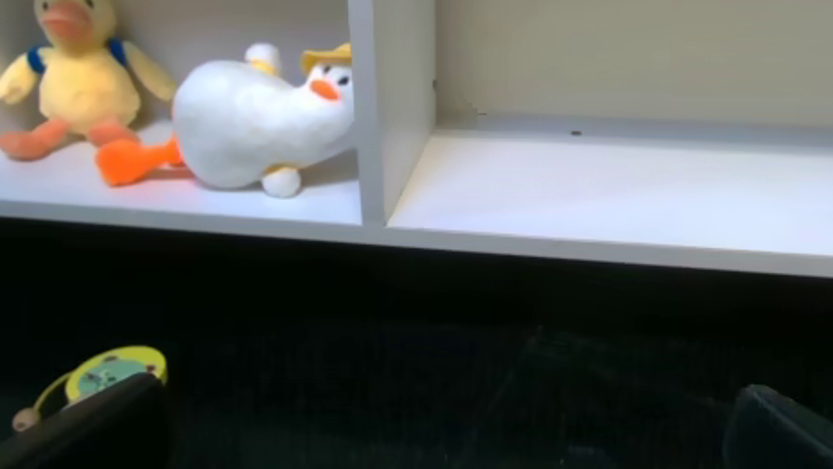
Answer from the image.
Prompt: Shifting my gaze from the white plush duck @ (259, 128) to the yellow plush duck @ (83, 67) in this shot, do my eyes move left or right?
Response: Left.

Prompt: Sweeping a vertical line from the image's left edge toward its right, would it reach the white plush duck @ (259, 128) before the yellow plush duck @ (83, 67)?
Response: No.

